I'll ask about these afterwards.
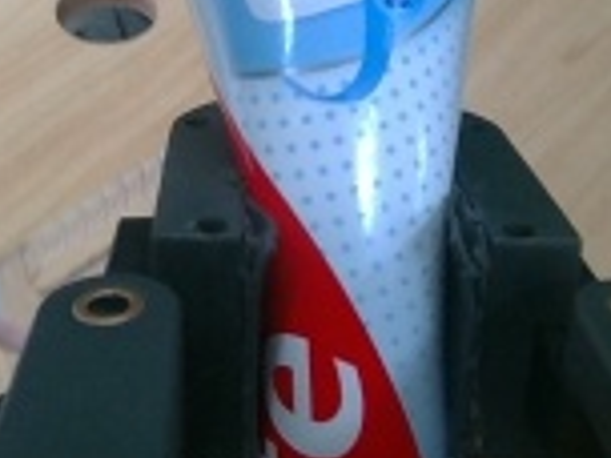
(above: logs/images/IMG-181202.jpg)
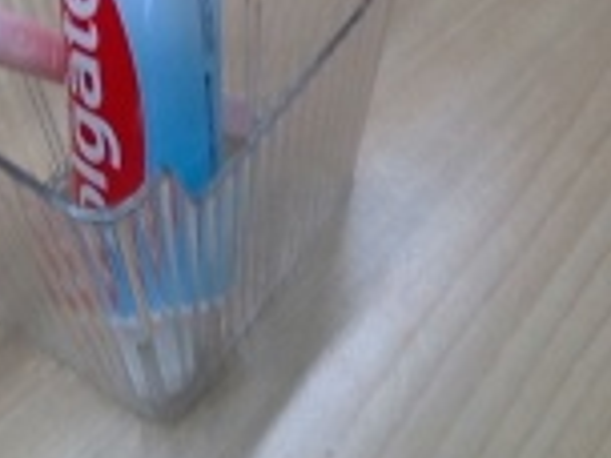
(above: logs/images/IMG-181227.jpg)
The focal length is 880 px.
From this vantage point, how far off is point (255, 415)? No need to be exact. 9 inches
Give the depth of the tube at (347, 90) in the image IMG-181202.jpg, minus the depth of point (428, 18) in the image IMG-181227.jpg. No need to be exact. -9 inches
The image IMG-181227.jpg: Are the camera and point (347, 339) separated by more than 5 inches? yes
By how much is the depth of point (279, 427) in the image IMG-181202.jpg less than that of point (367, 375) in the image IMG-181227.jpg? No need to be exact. 6 inches
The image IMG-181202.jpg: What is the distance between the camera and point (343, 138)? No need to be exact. 3 inches
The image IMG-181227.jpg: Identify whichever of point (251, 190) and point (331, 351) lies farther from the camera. point (331, 351)
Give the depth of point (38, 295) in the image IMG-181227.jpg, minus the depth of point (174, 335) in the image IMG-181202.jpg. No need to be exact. 5 inches
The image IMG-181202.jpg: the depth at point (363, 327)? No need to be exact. 3 inches
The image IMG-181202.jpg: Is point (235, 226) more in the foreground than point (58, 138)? yes
